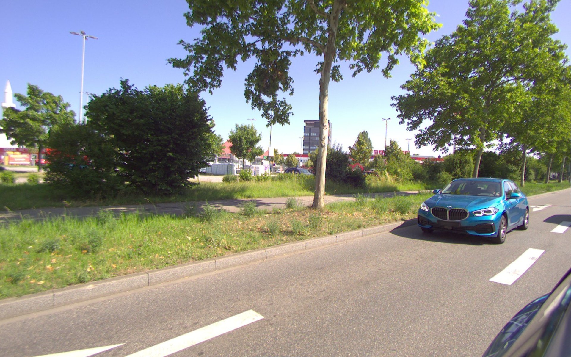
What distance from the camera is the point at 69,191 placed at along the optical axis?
10730 millimetres

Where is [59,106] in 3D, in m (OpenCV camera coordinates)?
(-21.46, -6.37, 28.56)

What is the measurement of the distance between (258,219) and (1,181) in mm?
12558

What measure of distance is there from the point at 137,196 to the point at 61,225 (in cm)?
630

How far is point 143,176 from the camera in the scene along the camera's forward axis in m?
12.9

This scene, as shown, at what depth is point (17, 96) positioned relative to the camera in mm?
25871

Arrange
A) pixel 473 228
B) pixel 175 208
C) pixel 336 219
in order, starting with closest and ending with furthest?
1. pixel 473 228
2. pixel 336 219
3. pixel 175 208

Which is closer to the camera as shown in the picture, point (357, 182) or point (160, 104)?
point (160, 104)

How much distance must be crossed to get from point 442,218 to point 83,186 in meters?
11.8

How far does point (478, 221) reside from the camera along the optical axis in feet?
21.3

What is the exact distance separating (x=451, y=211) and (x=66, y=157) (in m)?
12.5

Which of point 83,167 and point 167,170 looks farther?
point 167,170

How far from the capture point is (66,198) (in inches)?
458

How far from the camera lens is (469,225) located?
6.62 metres

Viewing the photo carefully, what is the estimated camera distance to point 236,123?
41158 millimetres

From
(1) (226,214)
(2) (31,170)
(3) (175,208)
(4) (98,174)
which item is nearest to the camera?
(1) (226,214)

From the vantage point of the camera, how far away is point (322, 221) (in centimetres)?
753

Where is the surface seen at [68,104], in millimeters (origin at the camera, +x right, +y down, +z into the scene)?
(-21122, -6753, 29233)

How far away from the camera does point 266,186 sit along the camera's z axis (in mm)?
17137

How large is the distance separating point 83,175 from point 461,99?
1772 cm

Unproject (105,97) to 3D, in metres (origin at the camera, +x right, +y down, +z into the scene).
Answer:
(-7.12, -3.01, 11.91)

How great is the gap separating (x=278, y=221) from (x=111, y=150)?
24.6 feet
